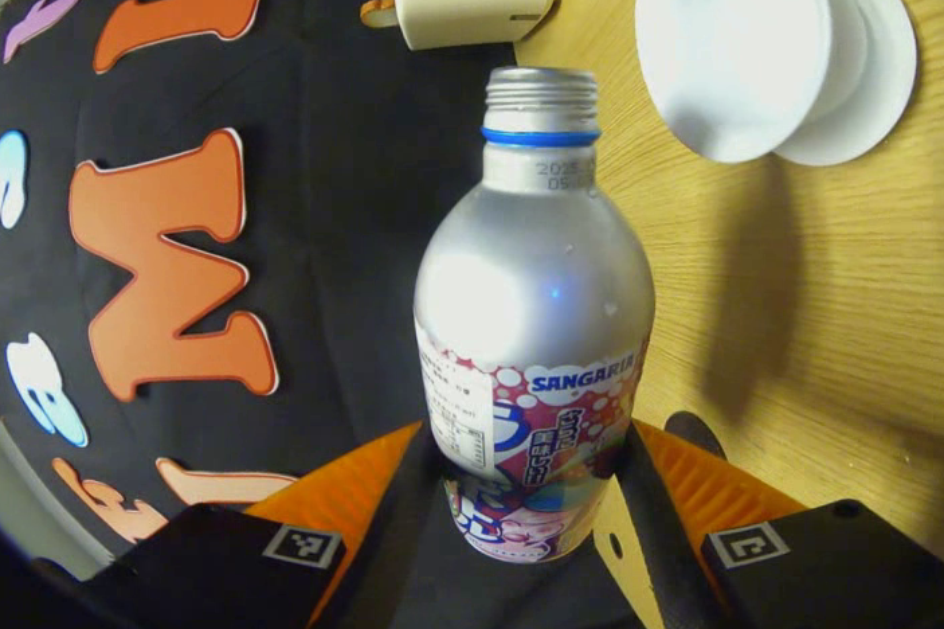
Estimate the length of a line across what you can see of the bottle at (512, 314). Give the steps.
True size ≈ 5.5 cm
Opposite edges: (414, 314), (653, 314)
Apparent size = 653 − 414 = 239 px
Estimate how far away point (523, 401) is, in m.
0.09
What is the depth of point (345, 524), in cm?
7.4
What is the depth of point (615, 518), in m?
0.40
